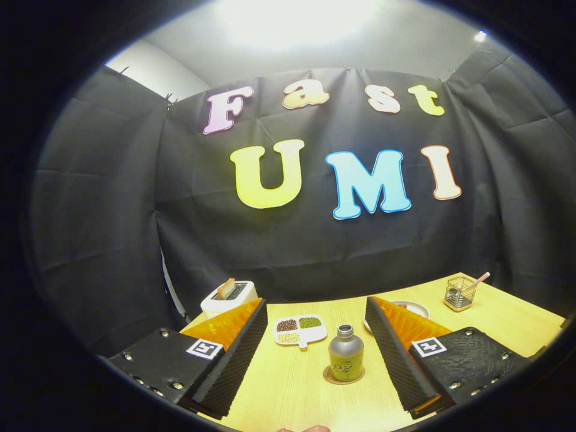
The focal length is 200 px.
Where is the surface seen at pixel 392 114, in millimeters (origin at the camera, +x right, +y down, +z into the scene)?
(487, -588, 752)

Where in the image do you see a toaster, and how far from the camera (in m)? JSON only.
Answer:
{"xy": [233, 299], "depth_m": 0.481}

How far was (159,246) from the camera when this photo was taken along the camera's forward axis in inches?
32.01

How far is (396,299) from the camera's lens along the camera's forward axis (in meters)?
0.561

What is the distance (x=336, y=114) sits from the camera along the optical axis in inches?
30.68

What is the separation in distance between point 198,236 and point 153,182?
433mm

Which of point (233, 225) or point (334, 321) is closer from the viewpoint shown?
point (334, 321)

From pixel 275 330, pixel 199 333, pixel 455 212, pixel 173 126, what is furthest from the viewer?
pixel 173 126

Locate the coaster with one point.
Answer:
(344,381)

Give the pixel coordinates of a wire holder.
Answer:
[459, 293]

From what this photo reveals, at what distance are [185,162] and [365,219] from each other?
0.876 metres

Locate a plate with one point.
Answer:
(414, 308)

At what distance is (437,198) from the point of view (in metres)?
0.714

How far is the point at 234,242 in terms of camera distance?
2.590ft

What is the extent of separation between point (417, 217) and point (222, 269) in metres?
0.890

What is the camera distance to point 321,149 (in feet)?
2.546

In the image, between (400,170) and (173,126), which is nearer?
(400,170)

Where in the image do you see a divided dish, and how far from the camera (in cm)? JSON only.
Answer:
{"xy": [300, 330], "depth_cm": 48.4}

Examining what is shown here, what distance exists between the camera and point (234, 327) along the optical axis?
95 millimetres

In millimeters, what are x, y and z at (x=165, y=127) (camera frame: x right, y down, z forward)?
(-744, -594, 879)

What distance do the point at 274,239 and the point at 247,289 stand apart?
0.911 ft

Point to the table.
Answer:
(300, 396)

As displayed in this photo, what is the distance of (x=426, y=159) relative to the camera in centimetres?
72.6
